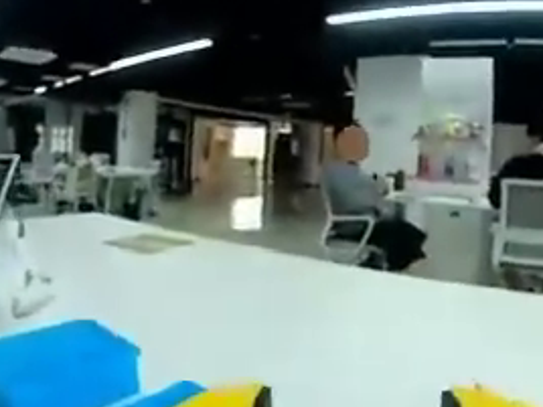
Operator: At what distance from the camera does the spot at (207, 116) appear?
Robot: 4.60 metres
Operator: Looking at this photo, what's the depth of the spot at (519, 59)?
Robot: 3.95 metres
Operator: What's the depth to the spot at (529, 239)?
Robot: 2.11 metres
Operator: What's the distance between the spot at (446, 79) and the spot at (349, 359)?
Robot: 3.87 metres
Operator: How far does the camera sit from the spot at (349, 359)?
Robot: 0.52 metres
Operator: Estimate the true distance between the spot at (519, 59) and the spot at (37, 35).
Robot: 5.68 metres
